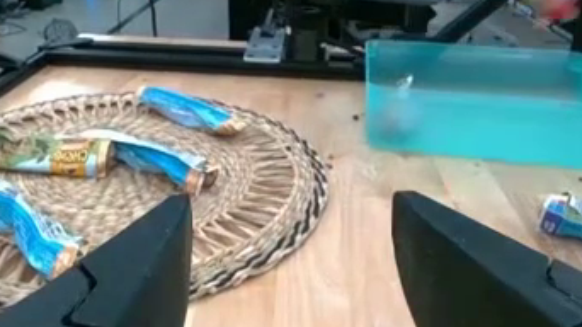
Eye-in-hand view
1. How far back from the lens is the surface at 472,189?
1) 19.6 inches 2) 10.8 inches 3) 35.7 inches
1) 19.6 inches
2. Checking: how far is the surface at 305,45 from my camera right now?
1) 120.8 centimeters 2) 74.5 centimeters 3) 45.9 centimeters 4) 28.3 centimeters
2) 74.5 centimeters
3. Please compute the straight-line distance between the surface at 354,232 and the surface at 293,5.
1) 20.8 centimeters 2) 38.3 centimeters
2) 38.3 centimeters
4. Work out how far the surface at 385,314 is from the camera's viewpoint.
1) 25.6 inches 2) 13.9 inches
2) 13.9 inches
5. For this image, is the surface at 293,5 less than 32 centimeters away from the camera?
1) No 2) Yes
1) No
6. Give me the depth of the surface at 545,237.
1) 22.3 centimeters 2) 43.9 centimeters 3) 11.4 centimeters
2) 43.9 centimeters
